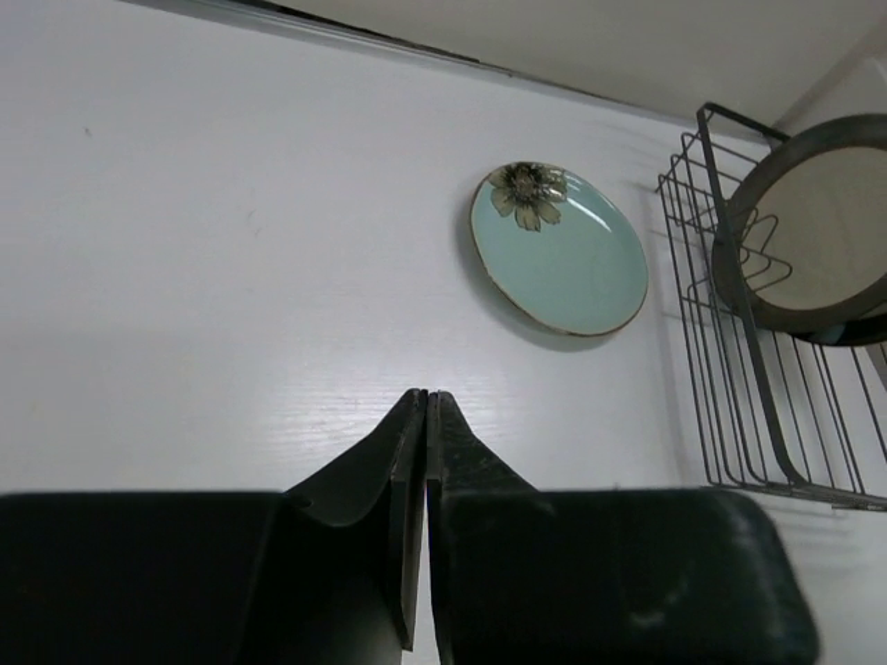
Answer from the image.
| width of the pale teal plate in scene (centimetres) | 20 |
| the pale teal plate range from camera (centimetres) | 54 |
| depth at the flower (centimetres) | 56 |
